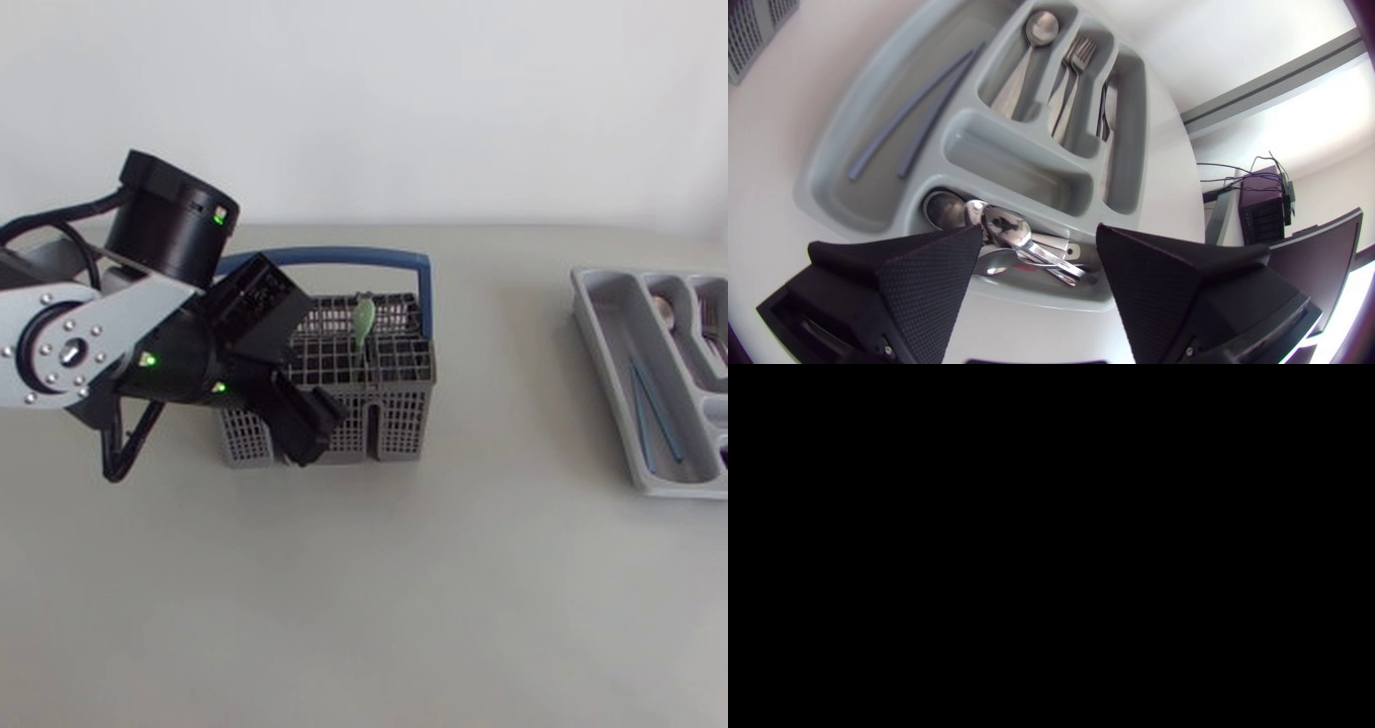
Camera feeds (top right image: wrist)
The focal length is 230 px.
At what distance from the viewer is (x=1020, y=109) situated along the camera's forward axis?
220 millimetres

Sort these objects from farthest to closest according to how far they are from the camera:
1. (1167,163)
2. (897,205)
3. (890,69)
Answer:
(1167,163) > (890,69) > (897,205)

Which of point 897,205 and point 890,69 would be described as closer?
point 897,205

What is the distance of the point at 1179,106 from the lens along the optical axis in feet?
2.36

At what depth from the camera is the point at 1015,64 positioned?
0.24m

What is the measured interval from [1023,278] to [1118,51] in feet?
1.06

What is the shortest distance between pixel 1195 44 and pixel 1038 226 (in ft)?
2.19

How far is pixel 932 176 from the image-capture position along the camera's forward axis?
0.439 ft

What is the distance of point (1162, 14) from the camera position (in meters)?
0.43

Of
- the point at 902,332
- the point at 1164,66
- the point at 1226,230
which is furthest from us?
the point at 1164,66

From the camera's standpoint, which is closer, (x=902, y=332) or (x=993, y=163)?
(x=902, y=332)

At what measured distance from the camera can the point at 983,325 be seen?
0.15 metres

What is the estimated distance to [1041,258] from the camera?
0.599 feet

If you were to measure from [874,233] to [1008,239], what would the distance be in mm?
95

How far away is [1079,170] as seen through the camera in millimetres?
193

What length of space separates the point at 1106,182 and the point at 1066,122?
8.1cm

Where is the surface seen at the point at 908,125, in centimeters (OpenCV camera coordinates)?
(-11.3, -3.8, 16.8)

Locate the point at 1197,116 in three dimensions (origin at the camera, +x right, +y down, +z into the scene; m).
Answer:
(0.374, -0.129, 0.452)

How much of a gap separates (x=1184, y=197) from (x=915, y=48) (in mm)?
469

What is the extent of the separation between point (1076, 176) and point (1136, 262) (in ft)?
0.43

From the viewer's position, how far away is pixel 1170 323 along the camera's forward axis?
48 millimetres

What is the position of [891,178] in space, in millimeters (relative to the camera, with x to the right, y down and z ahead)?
(-117, 5, 151)

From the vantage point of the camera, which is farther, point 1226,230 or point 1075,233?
point 1226,230
